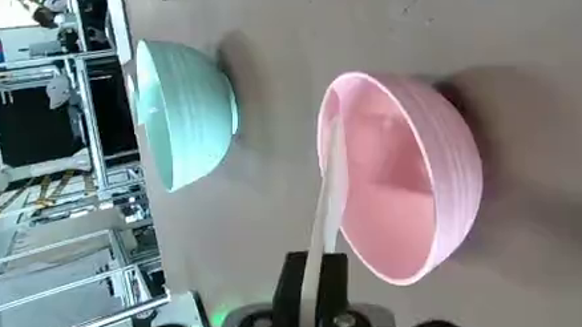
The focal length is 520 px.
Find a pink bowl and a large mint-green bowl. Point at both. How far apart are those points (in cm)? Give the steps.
Pink bowl: at (401, 208), depth ≈ 32.2 cm
Large mint-green bowl: at (185, 97), depth ≈ 59.3 cm
Offset in the image plane ≈ 23.2 cm
Depth offset = 59.3 - 32.2 = 27.1 cm
Total distance = sqrt(offset in the image plane^2 + depth offset^2) = sqrt(23.2^2 + 27.1^2) = 35.7 cm
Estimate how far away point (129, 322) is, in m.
1.139
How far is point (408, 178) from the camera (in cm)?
32.6
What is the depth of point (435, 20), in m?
0.302
